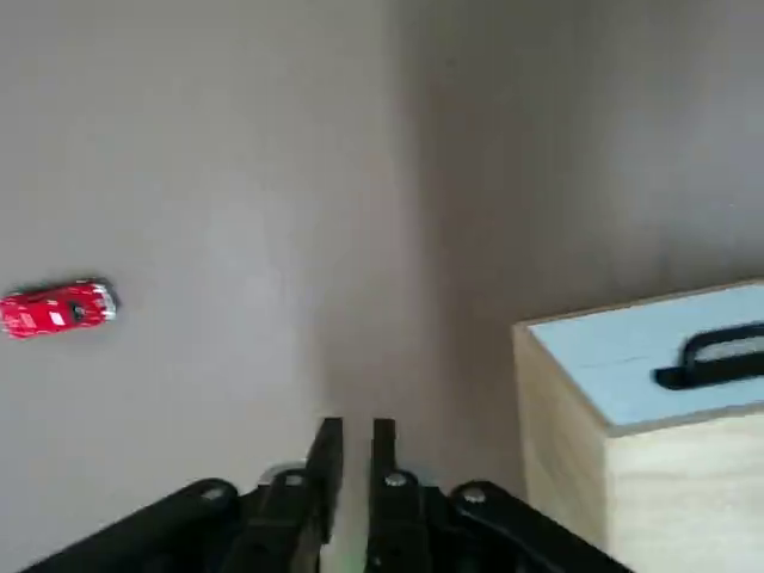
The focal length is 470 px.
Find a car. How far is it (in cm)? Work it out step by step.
Position in the image: (57, 308)
Edge pixels: (54, 284), (62, 331)
Span in pixels = √((62 − 54)² + (331 − 284)²) = 48 px
True span ≈ 4.9 cm
Depth = focal length × true span / span in pixels = 470 × 4.9 / 48 = 48.0 cm
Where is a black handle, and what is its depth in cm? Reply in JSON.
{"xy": [716, 349], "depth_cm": 34.3}
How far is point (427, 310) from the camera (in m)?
0.492
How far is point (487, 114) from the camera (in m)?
0.431
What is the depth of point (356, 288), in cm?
48.2
